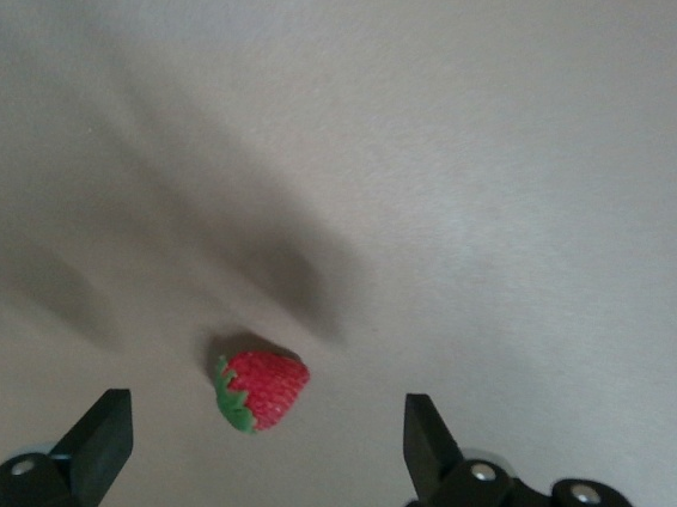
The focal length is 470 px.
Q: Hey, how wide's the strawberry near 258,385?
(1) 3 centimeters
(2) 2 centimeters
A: (1)
